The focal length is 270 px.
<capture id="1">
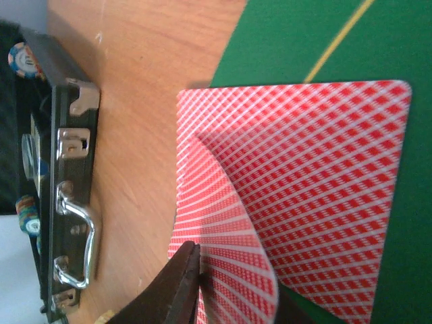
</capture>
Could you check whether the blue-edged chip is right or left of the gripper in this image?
Left.

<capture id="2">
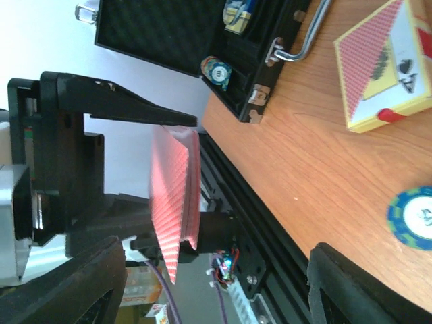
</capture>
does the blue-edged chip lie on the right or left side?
Right.

